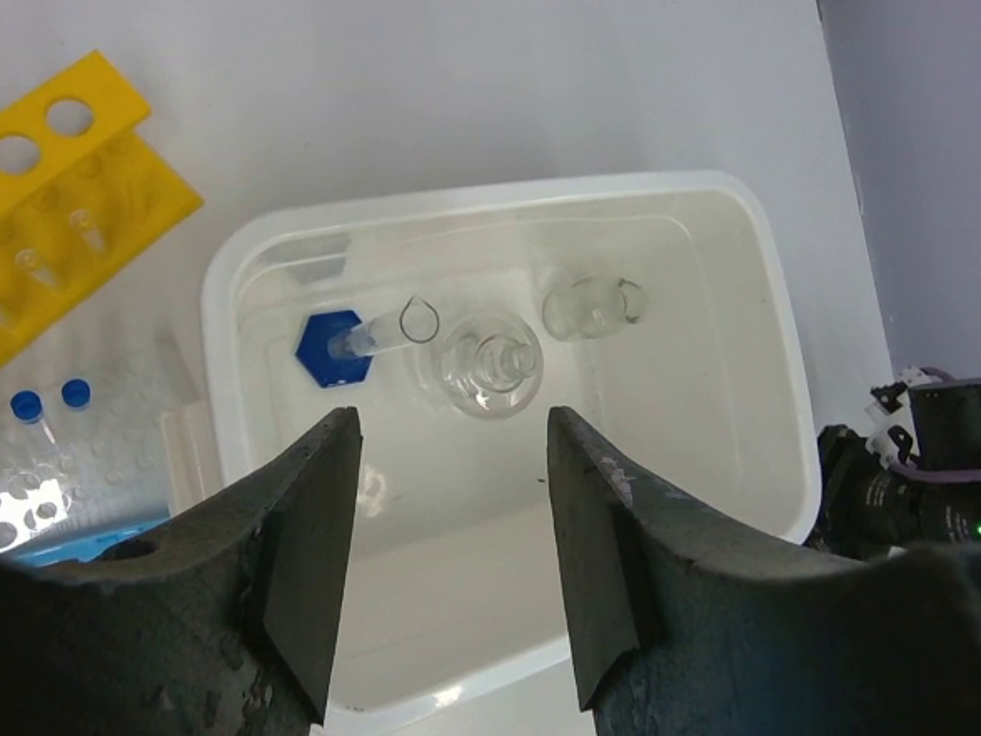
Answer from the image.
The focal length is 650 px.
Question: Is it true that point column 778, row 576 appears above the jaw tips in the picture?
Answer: no

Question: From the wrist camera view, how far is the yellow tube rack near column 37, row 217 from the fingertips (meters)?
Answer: ~0.356 m

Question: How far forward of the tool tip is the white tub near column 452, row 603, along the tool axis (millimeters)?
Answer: ~39 mm

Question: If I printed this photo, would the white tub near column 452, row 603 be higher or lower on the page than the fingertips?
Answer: lower

